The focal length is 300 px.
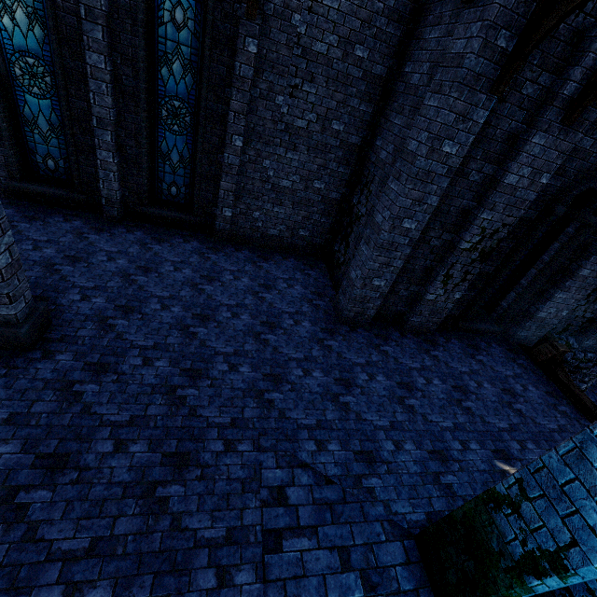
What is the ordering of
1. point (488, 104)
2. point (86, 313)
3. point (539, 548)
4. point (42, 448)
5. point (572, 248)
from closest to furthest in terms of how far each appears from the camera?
point (539, 548) < point (42, 448) < point (488, 104) < point (86, 313) < point (572, 248)

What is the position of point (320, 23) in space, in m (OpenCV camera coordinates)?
(0.48, -5.98, 6.50)

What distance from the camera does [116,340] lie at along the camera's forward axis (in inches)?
216

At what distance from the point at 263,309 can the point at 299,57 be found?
586 cm

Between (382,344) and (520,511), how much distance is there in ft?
15.3

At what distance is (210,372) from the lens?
551 centimetres

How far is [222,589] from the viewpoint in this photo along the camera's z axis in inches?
132

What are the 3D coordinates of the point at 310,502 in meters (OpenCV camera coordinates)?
(0.17, 2.94, 4.30)

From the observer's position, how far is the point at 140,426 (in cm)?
445

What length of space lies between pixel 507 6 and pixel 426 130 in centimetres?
169

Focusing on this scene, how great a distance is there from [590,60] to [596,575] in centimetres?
682

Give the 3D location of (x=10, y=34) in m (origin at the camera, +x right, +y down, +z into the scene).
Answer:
(-6.05, -5.56, 6.27)

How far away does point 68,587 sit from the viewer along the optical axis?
3057 mm

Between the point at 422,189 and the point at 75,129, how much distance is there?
8198mm

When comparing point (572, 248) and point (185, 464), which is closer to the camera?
point (185, 464)

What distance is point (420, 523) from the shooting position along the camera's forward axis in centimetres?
447

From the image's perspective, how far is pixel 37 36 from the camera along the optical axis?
6355 millimetres

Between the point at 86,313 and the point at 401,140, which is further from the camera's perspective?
the point at 401,140

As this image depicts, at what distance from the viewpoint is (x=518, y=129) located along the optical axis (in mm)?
5539

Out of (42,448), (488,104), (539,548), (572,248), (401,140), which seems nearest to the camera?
(539,548)

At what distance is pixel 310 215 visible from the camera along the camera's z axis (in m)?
9.26

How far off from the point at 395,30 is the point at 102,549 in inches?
412
